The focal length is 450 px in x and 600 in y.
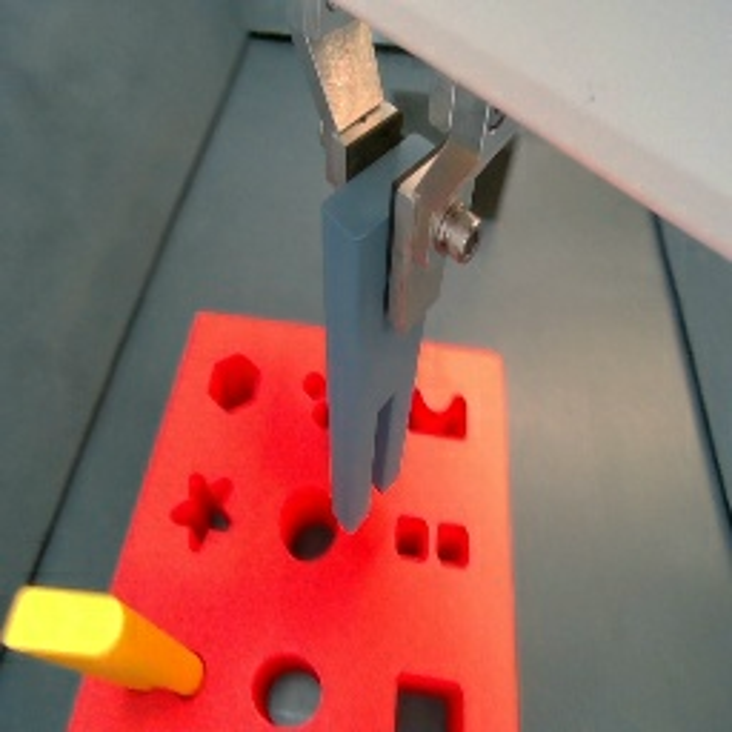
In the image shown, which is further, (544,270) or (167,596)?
(544,270)

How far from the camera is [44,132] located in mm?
367

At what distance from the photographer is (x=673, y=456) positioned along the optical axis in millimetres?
351

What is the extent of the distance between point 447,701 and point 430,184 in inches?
9.48

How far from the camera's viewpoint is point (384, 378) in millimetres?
177

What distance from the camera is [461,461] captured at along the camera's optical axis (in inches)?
11.51

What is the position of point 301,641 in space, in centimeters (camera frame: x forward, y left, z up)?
(24.5, 3.1, -11.3)

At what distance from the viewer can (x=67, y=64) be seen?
0.395 meters

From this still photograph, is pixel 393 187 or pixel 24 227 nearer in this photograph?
pixel 393 187

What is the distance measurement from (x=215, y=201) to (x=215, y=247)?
5.1 cm

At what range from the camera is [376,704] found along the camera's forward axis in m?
0.233

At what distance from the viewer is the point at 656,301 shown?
41.8cm

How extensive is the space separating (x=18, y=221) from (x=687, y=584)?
52.9 centimetres

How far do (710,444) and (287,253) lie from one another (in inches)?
15.12

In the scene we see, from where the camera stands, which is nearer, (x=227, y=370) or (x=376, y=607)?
(x=376, y=607)

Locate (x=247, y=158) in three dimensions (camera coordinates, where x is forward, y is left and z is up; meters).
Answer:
(0.498, 0.123, 0.176)

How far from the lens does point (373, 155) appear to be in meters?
0.138

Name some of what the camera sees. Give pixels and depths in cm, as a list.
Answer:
- red board [255,458]: 29.1 cm
